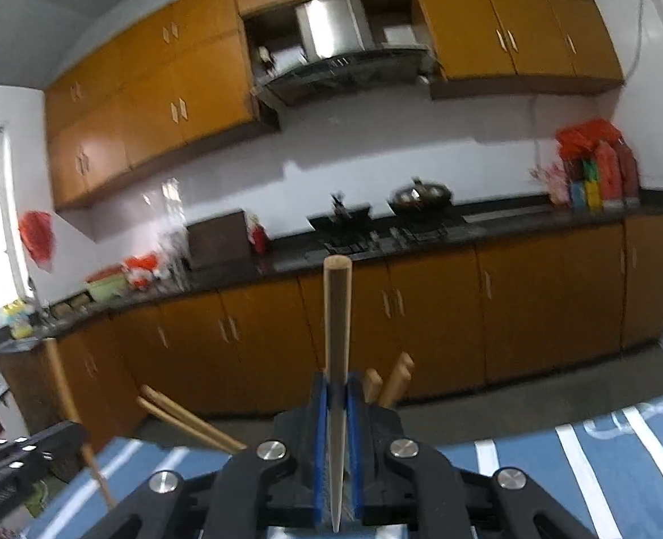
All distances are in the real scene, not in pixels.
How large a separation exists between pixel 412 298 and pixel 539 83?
1368 mm

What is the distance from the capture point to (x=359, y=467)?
6.9cm

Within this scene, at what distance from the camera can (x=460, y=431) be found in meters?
1.261

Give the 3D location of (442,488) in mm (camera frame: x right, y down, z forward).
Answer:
(23, 45, 60)

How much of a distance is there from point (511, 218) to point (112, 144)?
7.337 ft

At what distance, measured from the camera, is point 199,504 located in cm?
6.1

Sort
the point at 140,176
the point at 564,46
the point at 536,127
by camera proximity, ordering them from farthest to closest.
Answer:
the point at 140,176
the point at 536,127
the point at 564,46

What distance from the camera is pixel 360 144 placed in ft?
6.073

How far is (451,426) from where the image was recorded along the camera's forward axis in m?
1.308

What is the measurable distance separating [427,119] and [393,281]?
0.998 meters

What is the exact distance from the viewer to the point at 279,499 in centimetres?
6.3

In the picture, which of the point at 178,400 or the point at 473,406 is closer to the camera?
the point at 473,406

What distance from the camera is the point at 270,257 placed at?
71.83 inches

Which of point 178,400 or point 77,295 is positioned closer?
point 178,400

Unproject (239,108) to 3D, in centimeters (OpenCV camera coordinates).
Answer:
(-44.9, -79.4, 153.6)

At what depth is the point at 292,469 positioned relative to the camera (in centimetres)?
7.2

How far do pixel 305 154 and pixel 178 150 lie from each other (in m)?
0.711

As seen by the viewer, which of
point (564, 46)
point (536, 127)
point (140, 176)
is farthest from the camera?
point (140, 176)

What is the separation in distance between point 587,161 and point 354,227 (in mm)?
1393

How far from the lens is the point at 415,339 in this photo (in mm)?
1450

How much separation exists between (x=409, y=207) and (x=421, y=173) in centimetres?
39.4

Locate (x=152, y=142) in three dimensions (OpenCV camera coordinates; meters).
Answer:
(-0.966, -0.705, 1.633)

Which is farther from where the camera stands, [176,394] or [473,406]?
[176,394]
